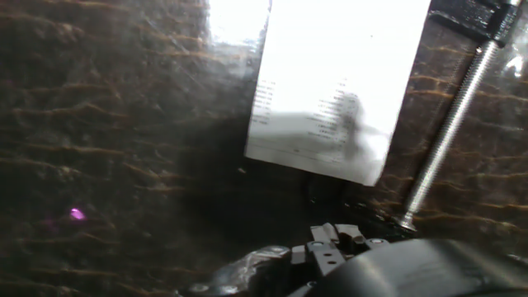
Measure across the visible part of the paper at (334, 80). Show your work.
True size ≈ 15.3 cm
Opposite edges: (260, 65), (403, 94)
Size in pixels = √((403 - 260)² + (94 - 65)²) = 146 px
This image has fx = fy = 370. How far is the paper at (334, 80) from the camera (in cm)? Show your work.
Depth = focal length × true size / size in pixels = 370 × 15.3 / 146 = 38.8 cm
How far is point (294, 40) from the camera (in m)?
0.386
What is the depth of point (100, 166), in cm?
40.9
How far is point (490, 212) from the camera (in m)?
0.452
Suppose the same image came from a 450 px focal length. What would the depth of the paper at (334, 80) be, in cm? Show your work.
Depth = focal length × true size / size in pixels = 450 × 15.3 / 146 = 47.2 cm
